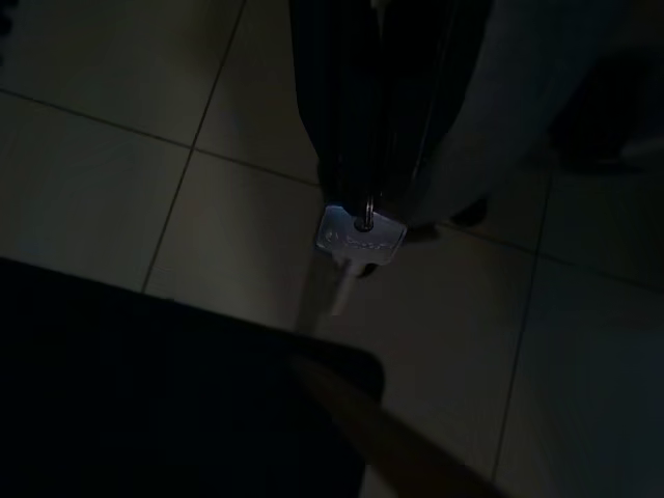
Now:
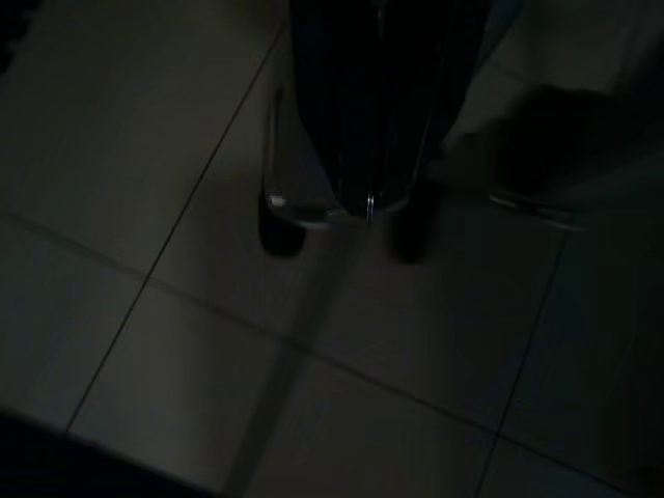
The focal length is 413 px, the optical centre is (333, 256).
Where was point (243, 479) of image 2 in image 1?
[308, 315]
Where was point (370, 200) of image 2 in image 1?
on the gripper
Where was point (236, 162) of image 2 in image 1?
[260, 25]
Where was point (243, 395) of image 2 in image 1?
[297, 236]
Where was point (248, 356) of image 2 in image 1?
[297, 200]
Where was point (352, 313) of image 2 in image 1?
hidden
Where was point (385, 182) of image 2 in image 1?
on the gripper
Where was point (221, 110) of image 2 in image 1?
out of view
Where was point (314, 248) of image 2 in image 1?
hidden
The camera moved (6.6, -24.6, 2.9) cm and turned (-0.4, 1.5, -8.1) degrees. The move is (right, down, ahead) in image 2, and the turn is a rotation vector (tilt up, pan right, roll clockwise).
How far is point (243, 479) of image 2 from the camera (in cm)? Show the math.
Same point in image 1: (308, 315)
Lens distortion: small
With the camera's turn undone = (308, 315) rotated by (0.4, -1.5, 8.1) degrees = (289, 307)
Parallax in y = 307 - 479 = -172 px
Pixels from centre = 307 - 256 = 51 px
Depth = (focal length × move down - pixels from centre × move ahead) / parallax = (413 × (-24.6) - 51 × 2.9) / (-172) = (-10159.8 - 147.9) / (-172) = -10307.7 / (-172) = 59.9 cm
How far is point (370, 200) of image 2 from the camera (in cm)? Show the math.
Same point in image 1: it moves with the camera, so can't triangulate
Depth by eye ≈ 9.3 cm
